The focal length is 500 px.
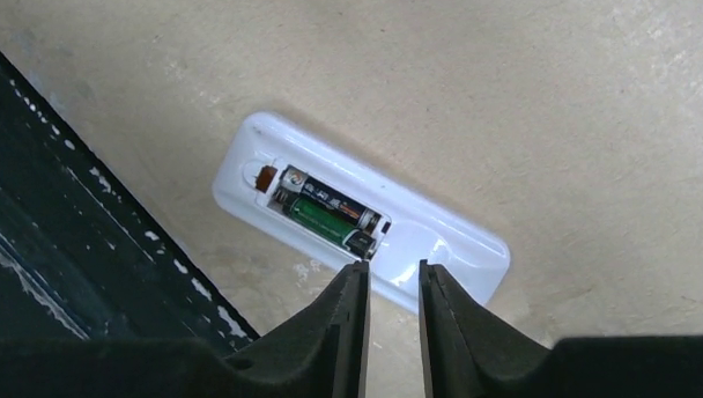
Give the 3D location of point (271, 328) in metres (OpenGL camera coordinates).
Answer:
(-0.039, -0.063, -0.255)

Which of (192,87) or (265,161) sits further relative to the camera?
(192,87)

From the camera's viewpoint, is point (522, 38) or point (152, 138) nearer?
point (522, 38)

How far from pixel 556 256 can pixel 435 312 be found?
13.3 cm

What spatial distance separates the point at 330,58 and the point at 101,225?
13.8 cm

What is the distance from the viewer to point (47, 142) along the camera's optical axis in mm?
253

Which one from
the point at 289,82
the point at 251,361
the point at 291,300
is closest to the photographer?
the point at 251,361

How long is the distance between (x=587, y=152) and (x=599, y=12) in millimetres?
60

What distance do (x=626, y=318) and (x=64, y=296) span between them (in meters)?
0.273

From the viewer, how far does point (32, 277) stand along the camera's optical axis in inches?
10.39

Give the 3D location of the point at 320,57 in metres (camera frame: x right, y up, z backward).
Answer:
(-0.013, 0.064, -0.226)

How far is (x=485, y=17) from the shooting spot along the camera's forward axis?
0.211m

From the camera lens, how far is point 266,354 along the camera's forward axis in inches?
3.13

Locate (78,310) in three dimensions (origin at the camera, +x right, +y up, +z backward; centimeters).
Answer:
(-13.5, -5.5, -26.6)

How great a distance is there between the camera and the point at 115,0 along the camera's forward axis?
236 mm

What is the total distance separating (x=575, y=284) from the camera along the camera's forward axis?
0.226 m

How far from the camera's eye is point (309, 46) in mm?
226

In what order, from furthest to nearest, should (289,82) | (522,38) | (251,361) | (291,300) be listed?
(291,300) > (289,82) > (522,38) > (251,361)

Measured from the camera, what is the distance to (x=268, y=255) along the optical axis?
0.814 feet

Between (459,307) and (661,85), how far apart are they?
167 mm

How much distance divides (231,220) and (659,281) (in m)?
0.202

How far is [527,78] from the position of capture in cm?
21.2

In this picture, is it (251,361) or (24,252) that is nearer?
(251,361)
